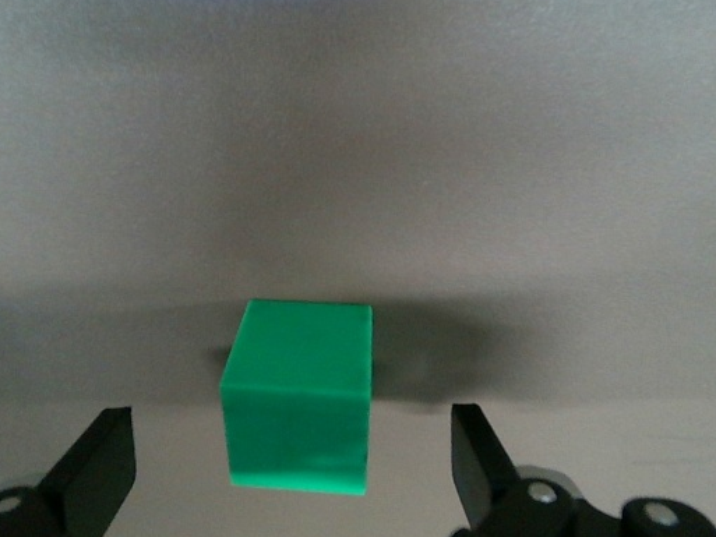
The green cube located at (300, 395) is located 2 in from the end effector's fingertips.
